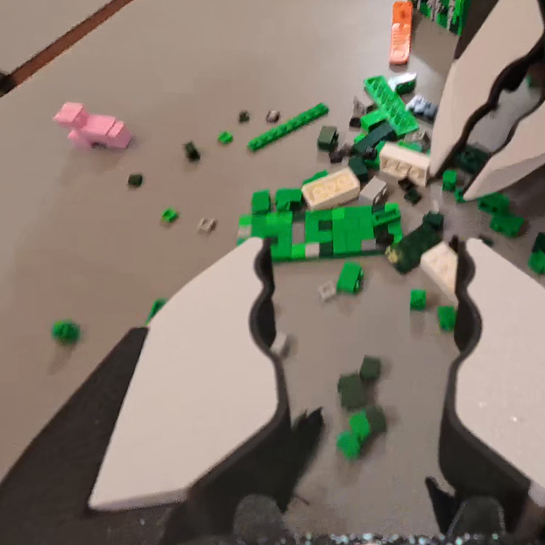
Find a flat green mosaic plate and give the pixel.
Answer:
(324, 231)

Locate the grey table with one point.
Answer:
(17, 259)

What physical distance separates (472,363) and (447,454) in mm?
17

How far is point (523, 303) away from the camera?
3.48 inches

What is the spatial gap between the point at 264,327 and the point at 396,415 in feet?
0.408

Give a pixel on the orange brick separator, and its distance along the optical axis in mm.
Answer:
(401, 33), 335 mm

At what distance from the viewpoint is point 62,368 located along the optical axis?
254mm

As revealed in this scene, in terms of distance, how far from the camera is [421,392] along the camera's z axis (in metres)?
0.199

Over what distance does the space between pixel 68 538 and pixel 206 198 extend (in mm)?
246

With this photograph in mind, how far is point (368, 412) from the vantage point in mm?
194

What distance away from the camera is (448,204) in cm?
25.1

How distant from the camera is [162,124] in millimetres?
342

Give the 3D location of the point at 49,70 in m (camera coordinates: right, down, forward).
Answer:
(-0.175, -0.166, 0.405)

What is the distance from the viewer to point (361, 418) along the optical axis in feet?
0.633

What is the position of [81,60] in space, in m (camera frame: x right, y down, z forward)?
(-0.151, -0.176, 0.404)

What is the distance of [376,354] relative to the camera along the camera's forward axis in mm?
214
